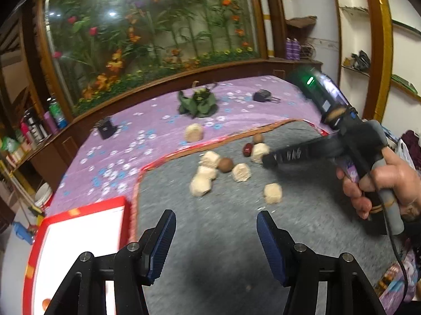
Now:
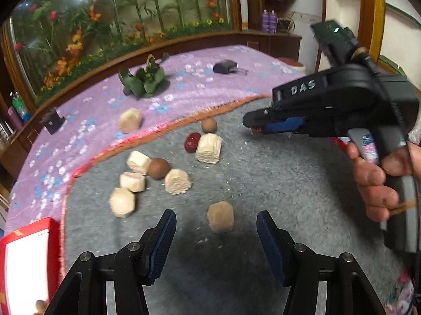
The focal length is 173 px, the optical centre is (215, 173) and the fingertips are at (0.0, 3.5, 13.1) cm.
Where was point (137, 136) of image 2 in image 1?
[203, 144]
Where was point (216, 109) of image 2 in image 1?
[261, 128]
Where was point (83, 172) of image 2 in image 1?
[155, 166]
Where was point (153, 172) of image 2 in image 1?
[223, 166]
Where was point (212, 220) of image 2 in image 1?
[267, 195]
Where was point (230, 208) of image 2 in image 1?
[279, 187]
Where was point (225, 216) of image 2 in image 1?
[276, 192]
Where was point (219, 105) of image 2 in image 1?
[263, 126]
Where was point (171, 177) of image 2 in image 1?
[239, 167]
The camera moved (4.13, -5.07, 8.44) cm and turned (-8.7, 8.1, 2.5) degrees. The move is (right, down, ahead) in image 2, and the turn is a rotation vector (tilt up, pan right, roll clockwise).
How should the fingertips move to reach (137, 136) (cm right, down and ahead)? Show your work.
Same point in image 1: (203, 144)
Lens distortion: too large to triangulate
Depth ≈ 23.7 cm
Right of the camera ≈ -11.6 cm
Down from the camera ≈ -5.5 cm
From the fingertips = (right, down, depth) − fingertips = (-11.6, -5.5, 23.7) − (0.0, 3.5, 13.1) = (-11.6, -9.0, 10.6) cm
Between the fingers? no
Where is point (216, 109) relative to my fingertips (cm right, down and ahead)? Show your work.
Same point in image 1: (261, 128)
Lens distortion: too large to triangulate
Depth ≈ 25.7 cm
Right of the camera ≈ 0.2 cm
Down from the camera ≈ -10.0 cm
From the fingertips = (right, down, depth) − fingertips = (0.2, -10.0, 25.7) − (0.0, 3.5, 13.1) = (0.2, -13.5, 12.6) cm
Between the fingers? no
